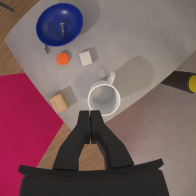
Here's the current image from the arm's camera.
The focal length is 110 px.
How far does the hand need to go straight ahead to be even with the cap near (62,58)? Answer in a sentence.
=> The approach depth from the fingertips to the cap near (62,58) is about 29.4 cm.
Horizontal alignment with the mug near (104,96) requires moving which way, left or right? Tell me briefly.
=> The mug near (104,96) lies to the gripper's right.
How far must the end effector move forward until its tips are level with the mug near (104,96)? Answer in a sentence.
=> In the pointing direction, the distance still to close between the jaws and the mug near (104,96) is 23.7 cm.
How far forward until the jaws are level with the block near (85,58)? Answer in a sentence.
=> The axial distance from the jaws to the block near (85,58) is 27.6 cm.
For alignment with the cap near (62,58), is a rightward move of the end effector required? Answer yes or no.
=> No.
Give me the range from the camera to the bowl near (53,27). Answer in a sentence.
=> The bowl near (53,27) lies at roughly 34.3 cm from the camera.
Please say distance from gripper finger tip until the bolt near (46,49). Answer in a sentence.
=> Measured from the fingertips, the bolt near (46,49) is 34.6 cm away.
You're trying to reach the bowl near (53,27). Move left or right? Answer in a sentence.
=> To line up with the bowl near (53,27), the gripper must shift left.
